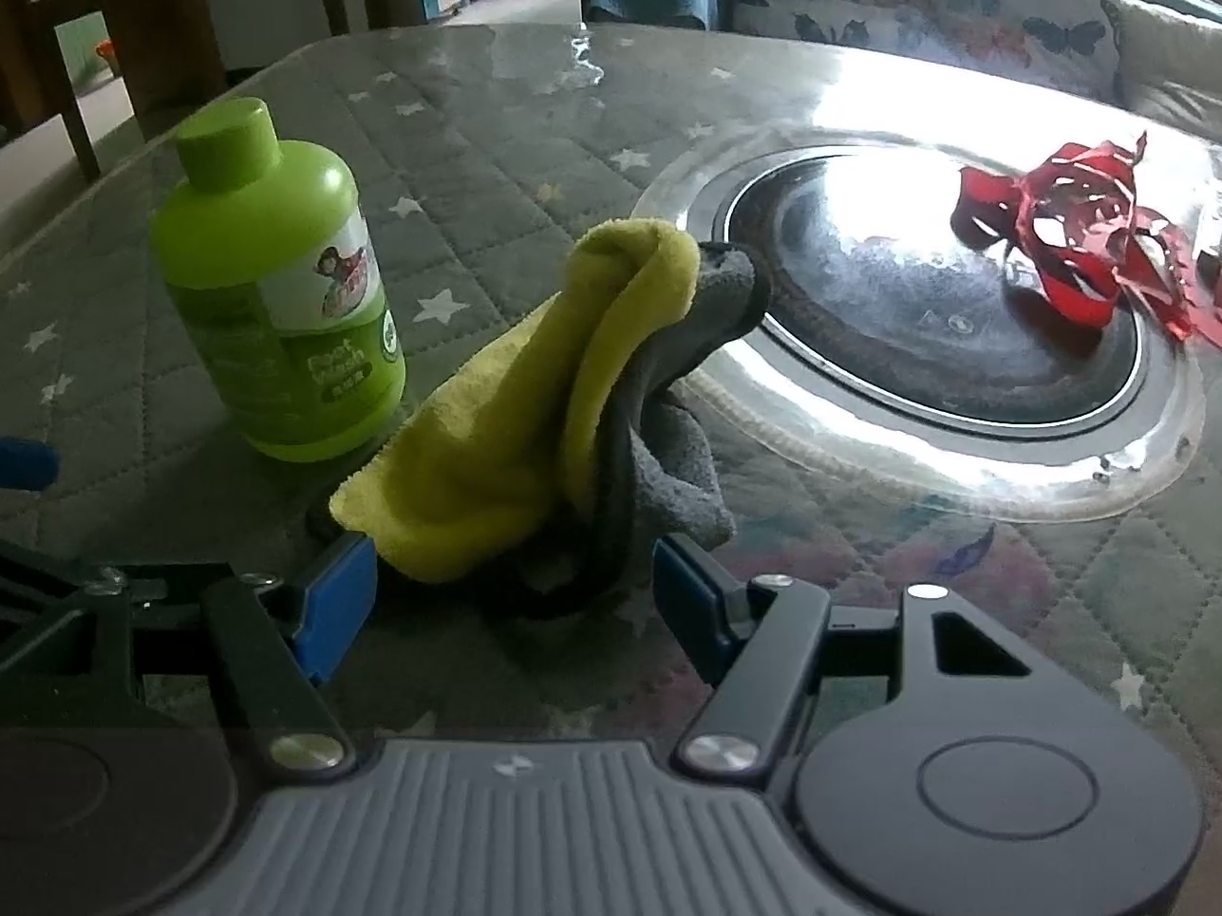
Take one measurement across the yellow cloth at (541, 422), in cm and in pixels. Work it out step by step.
Physical size ≈ 11.4 cm
Edge pixels: (398, 570), (699, 260)
Size in the image = √((699 - 398)² + (570 - 260)²) = 432 px
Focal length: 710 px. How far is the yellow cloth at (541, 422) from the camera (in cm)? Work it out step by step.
Distance from the camera = focal length · physical size / size in the image = 710 · 11.4 / 432 = 18.7 cm
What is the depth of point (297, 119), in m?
0.496
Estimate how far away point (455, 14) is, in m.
3.147
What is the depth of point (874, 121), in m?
0.403
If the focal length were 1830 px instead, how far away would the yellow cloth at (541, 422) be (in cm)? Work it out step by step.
Distance from the camera = focal length · physical size / size in the image = 1830 · 11.4 / 432 = 48.3 cm
